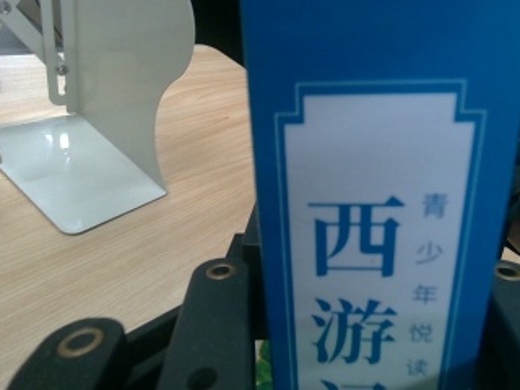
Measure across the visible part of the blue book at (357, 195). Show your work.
Physical size ≈ 3.8 cm
Opposite edges: (257, 195), (507, 195)
Apparent size = 507 - 257 = 250 px
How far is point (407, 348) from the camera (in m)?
0.065
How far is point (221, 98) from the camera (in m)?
0.471
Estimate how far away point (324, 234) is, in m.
0.057
